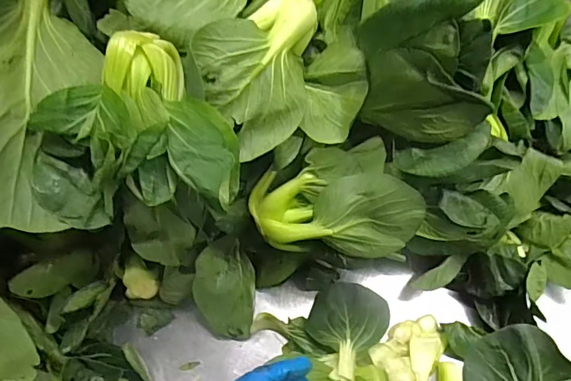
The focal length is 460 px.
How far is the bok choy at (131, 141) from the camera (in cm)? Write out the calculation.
Edge pixels: (28, 130), (233, 130)
True span ≈ 13.4 cm
Span in pixels = 233 − 28 = 205 px
Distance from the camera = focal length × true span / span in pixels = 460 × 13.4 / 205 = 30.1 cm
